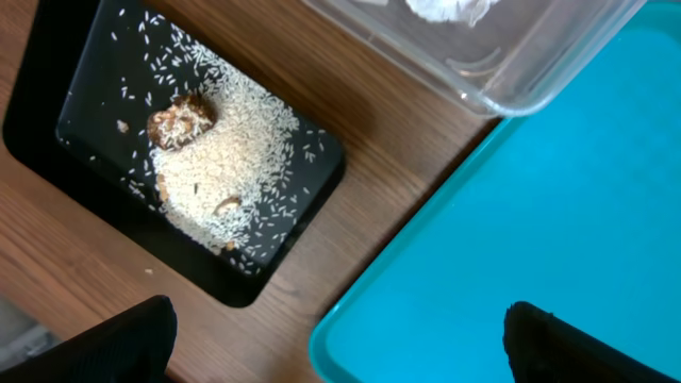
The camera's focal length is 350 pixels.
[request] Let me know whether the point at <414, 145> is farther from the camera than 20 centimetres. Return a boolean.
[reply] true
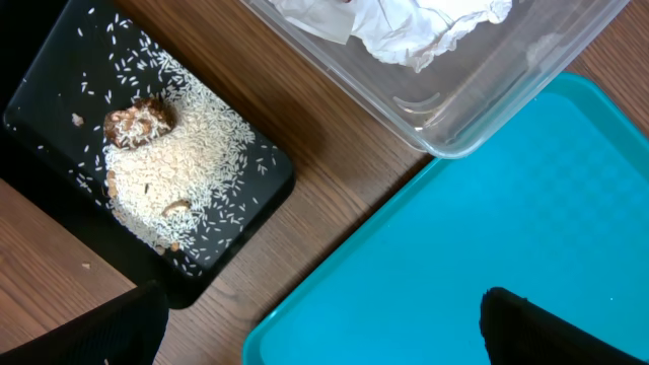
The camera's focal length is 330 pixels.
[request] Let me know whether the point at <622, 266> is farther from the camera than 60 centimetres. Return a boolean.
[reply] false
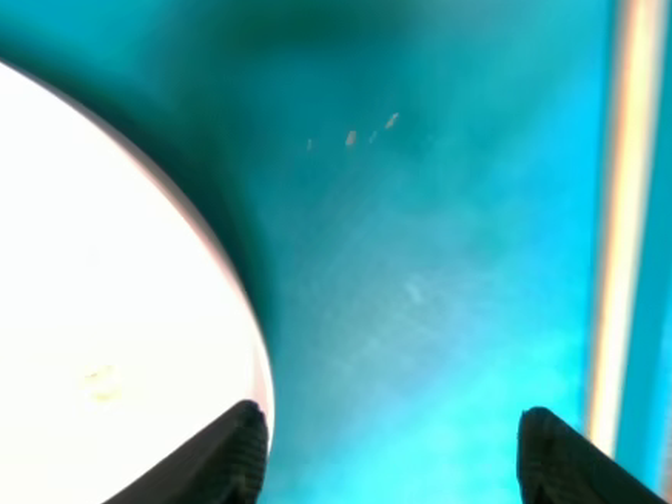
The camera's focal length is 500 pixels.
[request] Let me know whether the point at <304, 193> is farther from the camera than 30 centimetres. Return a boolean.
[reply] false
